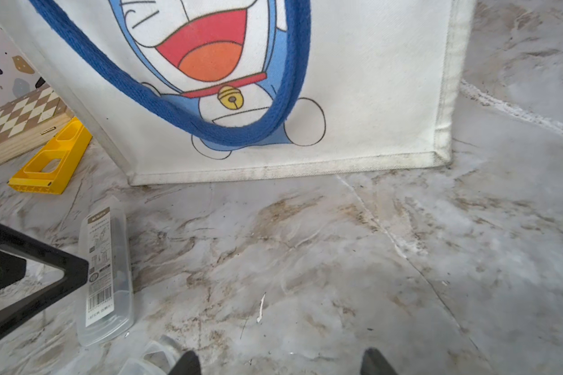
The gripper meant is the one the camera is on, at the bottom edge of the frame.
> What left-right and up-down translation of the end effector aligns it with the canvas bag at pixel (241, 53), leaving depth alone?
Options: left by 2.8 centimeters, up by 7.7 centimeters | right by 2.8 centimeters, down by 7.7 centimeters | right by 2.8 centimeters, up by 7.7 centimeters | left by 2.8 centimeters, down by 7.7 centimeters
left by 2.8 centimeters, up by 7.7 centimeters
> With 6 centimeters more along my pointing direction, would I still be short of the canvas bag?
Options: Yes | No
Yes
